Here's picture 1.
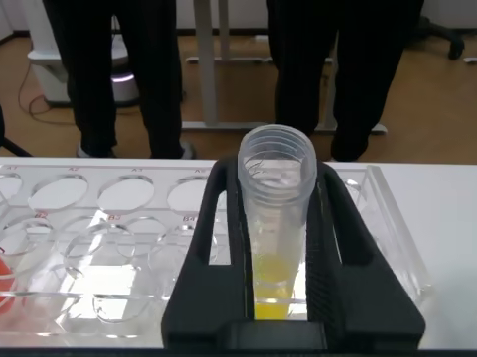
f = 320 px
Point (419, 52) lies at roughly 2.45m from the camera.
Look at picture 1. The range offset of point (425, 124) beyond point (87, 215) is 1.44m.
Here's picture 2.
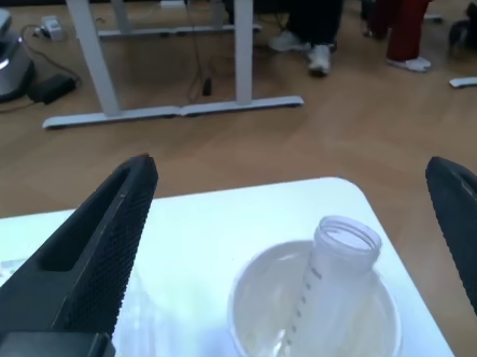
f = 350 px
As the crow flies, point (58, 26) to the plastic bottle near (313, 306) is 2.62m.
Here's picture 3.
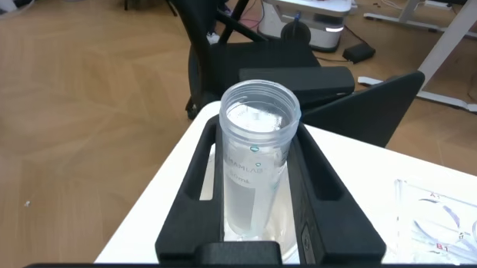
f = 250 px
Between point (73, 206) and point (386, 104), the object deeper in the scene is point (73, 206).
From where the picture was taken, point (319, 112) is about 0.45m away.
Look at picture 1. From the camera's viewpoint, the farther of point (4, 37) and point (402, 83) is point (4, 37).
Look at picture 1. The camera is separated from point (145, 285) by 0.19m.
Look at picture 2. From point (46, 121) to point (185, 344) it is 1.63m.
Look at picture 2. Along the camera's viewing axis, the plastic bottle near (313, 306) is 0.17m out.
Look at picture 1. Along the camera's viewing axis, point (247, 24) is 2.96m out.
